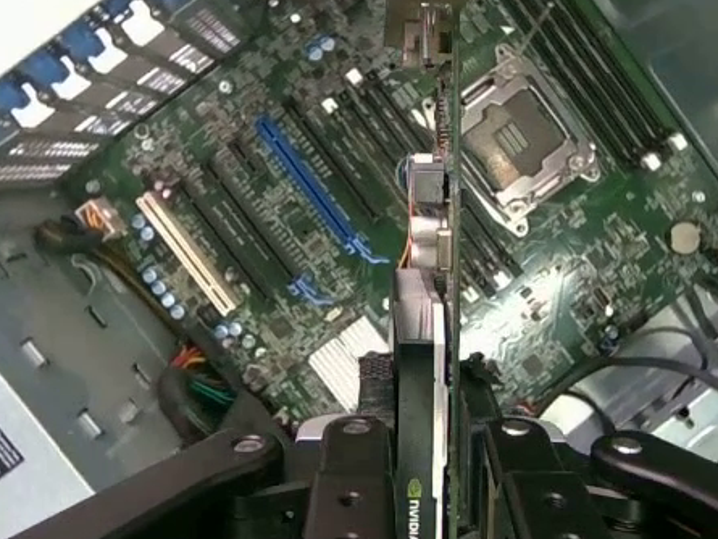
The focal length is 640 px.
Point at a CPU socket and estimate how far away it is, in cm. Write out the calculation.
Pixel: (530, 147)
Endpoints: (471, 86), (554, 193)
Size in the image = sqrt((554 - 471)^2 + (193 - 86)^2) = 135 px
Real size ≈ 8.3 cm
Depth = focal length * real size / size in the image = 640 * 8.3 / 135 = 39.3 cm
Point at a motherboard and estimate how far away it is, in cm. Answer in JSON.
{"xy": [257, 192], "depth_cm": 38.6}
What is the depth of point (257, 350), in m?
0.388
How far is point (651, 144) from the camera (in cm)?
38.4
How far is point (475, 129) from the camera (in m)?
0.387
